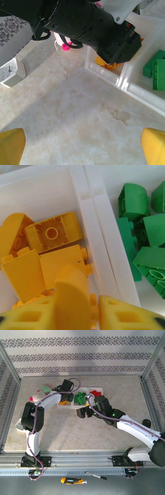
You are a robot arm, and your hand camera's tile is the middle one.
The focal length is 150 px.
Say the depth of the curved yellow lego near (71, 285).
8 cm
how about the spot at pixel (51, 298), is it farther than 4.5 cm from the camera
yep
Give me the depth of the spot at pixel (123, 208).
16 cm
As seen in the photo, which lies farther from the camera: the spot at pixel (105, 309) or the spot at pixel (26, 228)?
the spot at pixel (26, 228)
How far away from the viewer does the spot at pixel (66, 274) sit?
9 cm
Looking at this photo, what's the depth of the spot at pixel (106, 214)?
10 cm
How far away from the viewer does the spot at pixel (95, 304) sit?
8 cm
